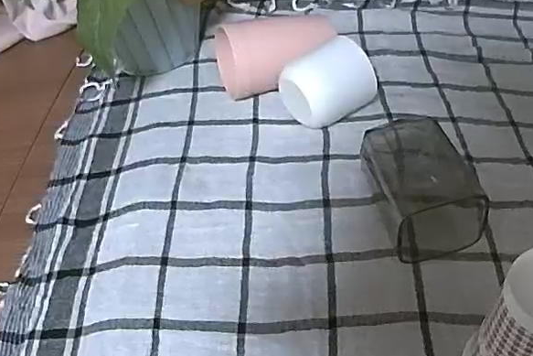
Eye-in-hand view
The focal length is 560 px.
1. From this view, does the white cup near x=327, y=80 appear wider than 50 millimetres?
yes
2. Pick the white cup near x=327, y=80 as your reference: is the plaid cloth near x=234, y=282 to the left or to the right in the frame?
left
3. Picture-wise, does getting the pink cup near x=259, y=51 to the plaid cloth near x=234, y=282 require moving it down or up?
down
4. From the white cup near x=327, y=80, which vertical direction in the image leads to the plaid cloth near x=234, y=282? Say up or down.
down
